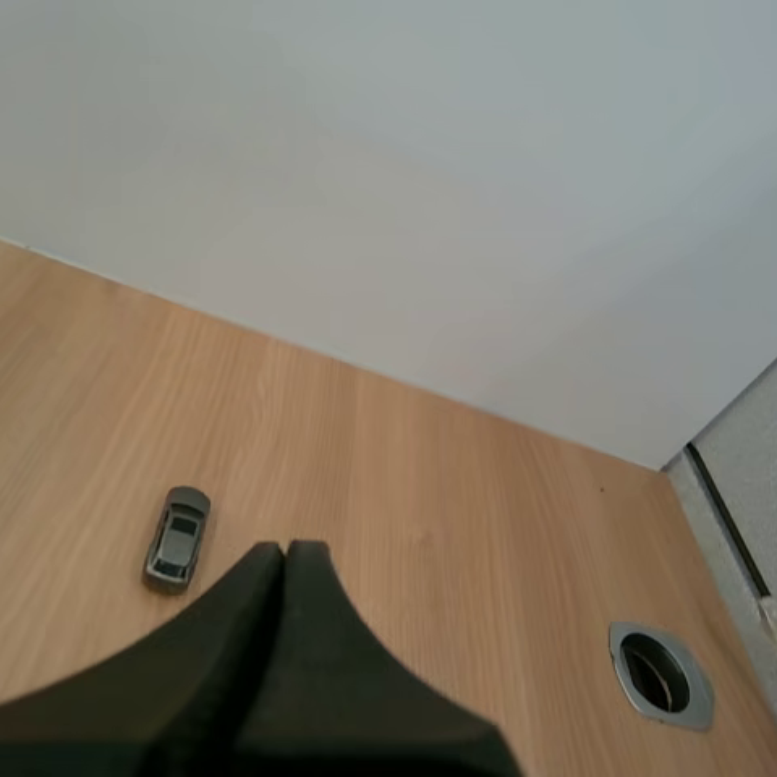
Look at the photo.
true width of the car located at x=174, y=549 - 2.4cm
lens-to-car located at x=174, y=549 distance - 33.4cm
